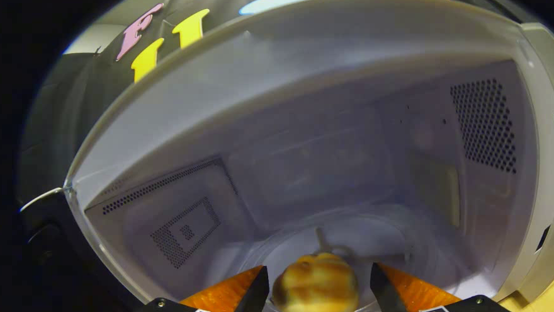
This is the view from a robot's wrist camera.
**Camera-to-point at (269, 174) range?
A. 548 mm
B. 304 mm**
B

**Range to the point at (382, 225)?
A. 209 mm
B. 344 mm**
A

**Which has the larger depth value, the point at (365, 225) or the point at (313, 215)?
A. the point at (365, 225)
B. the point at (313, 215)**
B

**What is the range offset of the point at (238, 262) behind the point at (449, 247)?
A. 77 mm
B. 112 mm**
B

